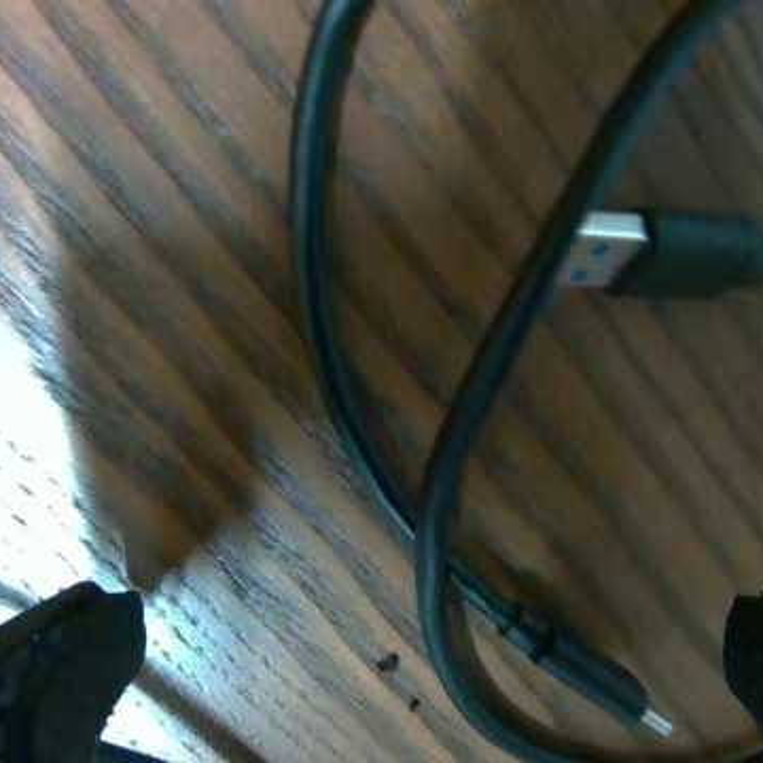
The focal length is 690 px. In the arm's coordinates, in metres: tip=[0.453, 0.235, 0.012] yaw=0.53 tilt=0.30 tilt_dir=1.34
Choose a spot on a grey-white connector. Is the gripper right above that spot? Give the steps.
Grey-white connector: at (611, 236)
Spot straight below the gripper: (414, 570)
Offset right in the image ≈ 0.027 m
Offset up in the image ≈ 0.052 m
Image right, in the arm's axes = (cos(yaw), sin(yaw)) = (cos(0.53), sin(0.53)) = (0.863, 0.506)
Image up, in the arm's axes = (-sin(yaw), cos(yaw)) = (-0.506, 0.863)
Move = offset right × image right + offset up × image up = 0.027 × (0.863, 0.506) + 0.052 × (-0.506, 0.863) = (-0.003, 0.059) m
Goal = tip + move = (0.453, 0.235) + (-0.003, 0.059) = (0.450, 0.294) m
Length of the move = √((-0.003)² + 0.059²) = 0.059 m
Lined up (within 0.02 m)? 0.059 ≥ 0.02, so no
